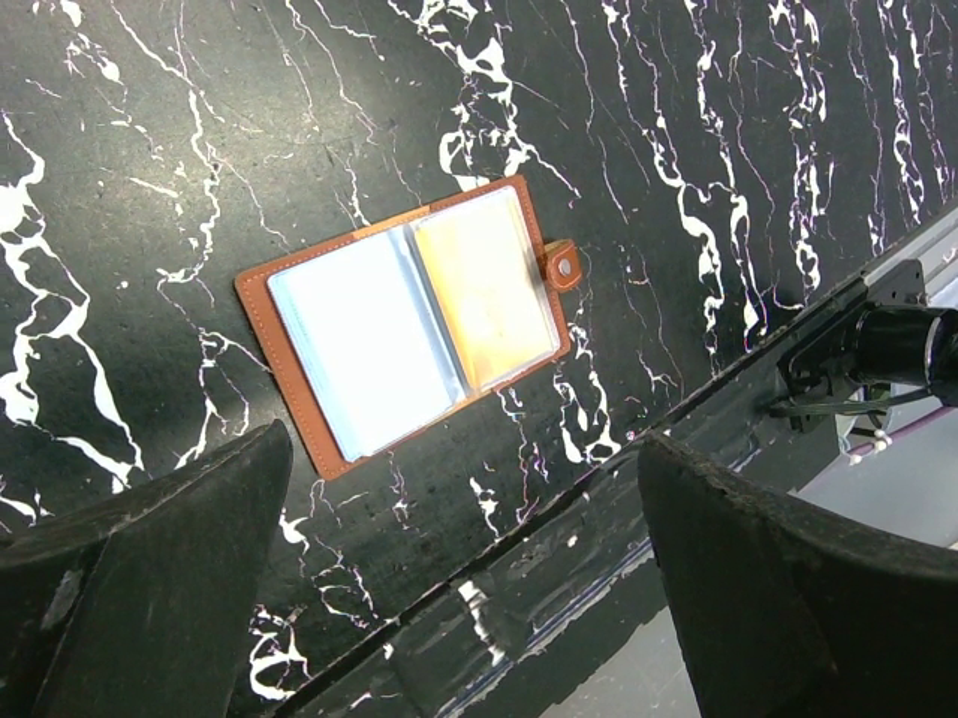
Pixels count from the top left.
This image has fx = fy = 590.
the card holder seen at column 383, row 335 from gripper fingertips: 14 centimeters
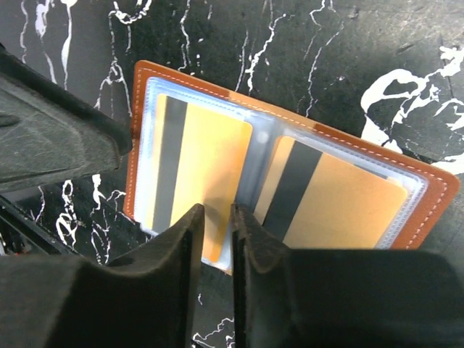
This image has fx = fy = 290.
the card holder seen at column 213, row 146 from gripper fingertips: 3 centimeters
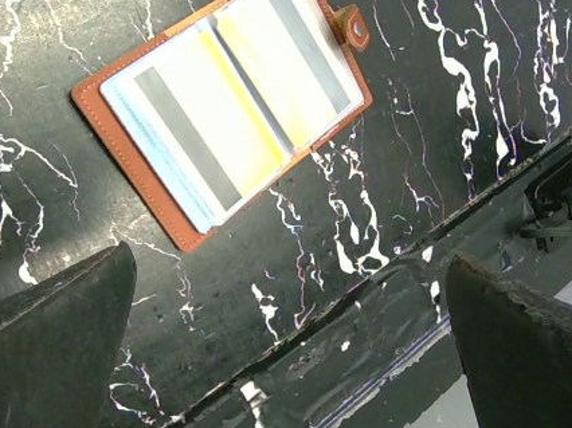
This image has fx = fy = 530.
the card holder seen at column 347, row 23 from gripper fingertips: 20 centimeters
